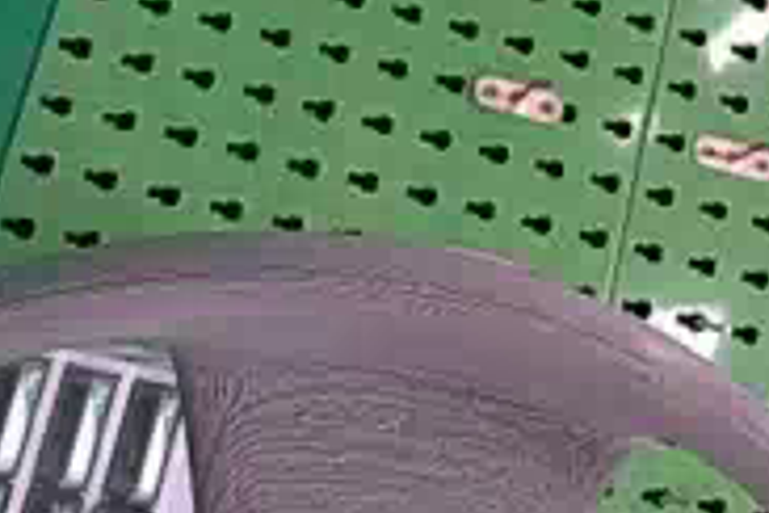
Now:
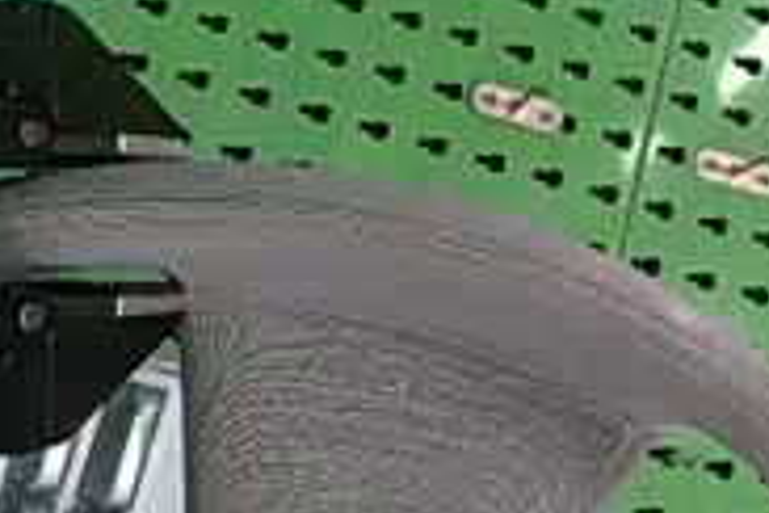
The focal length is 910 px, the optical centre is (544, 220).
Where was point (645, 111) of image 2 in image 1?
[643, 100]
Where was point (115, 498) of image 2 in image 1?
[140, 495]
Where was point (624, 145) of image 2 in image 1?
[623, 133]
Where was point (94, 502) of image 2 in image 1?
[120, 497]
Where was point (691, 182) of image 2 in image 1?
[690, 169]
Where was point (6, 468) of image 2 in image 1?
[32, 468]
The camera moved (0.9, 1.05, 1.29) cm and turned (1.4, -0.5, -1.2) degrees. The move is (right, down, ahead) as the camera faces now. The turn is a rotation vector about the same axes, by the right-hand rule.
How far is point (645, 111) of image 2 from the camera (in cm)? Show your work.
Same point in image 1: (643, 100)
Lens distortion: small
Corrected for the turn = (643, 100) rotated by (-1.4, 0.5, 1.2) degrees = (653, 125)
Shift in y = 125 - 111 = 14 px
Pixels from centre = 125 - 220 = -95 px
Depth = (focal length · move down - pixels from centre · move ahead) / shift = (910 · 1.05 - (-95) · 1.29) / 14 = (955.5 - (-122.55)) / 14 = 1078.05 / 14 = 77.0 cm
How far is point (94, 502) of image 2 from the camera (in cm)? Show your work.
Same point in image 1: (120, 497)
Lens distortion: small
Corrected for the turn = (120, 497) rotated by (-1.4, 0.5, 1.2) degrees = (120, 511)
Shift in x = 120 - 94 = 26 px
Pixels from centre = 120 - 544 = -424 px
Depth = (focal length · move right - pixels from centre · move ahead) / shift = (910 · 0.9 - (-424) · 1.29) / 26 = (819 - (-546.96)) / 26 = 1365.96 / 26 = 52.5 cm
